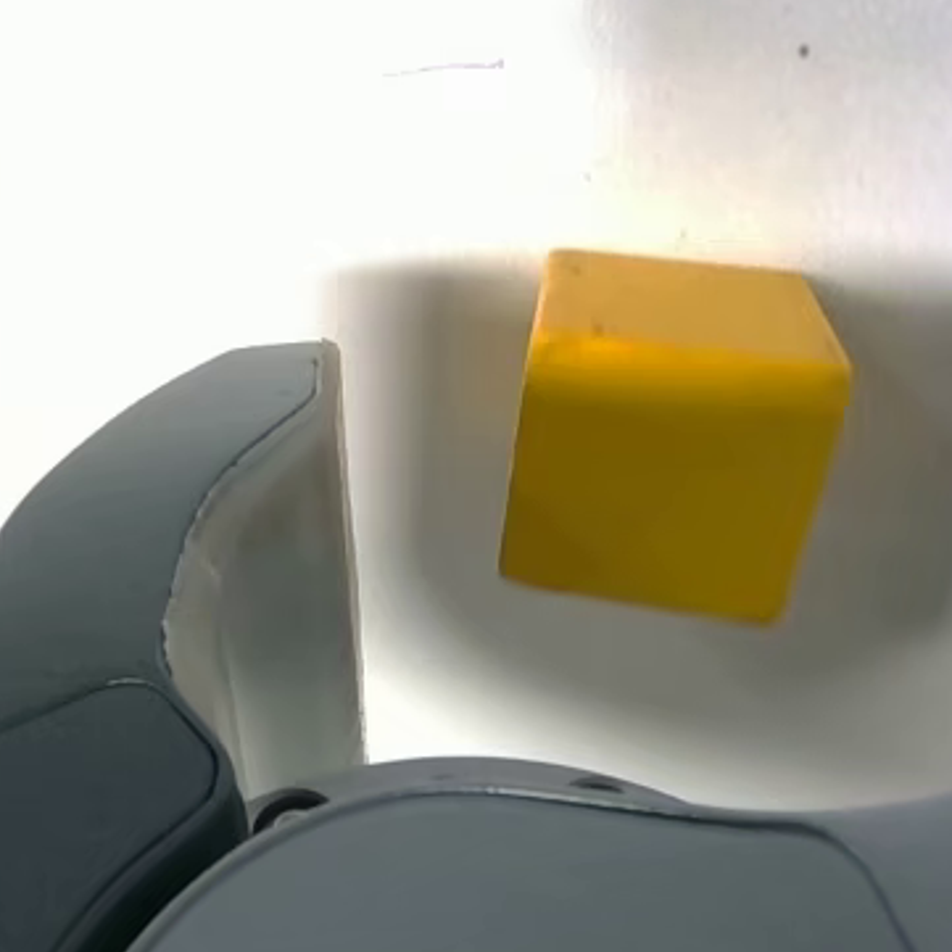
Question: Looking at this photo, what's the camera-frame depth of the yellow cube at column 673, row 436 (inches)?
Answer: 5.3 inches

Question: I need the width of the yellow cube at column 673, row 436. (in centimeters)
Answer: 4.0 centimeters

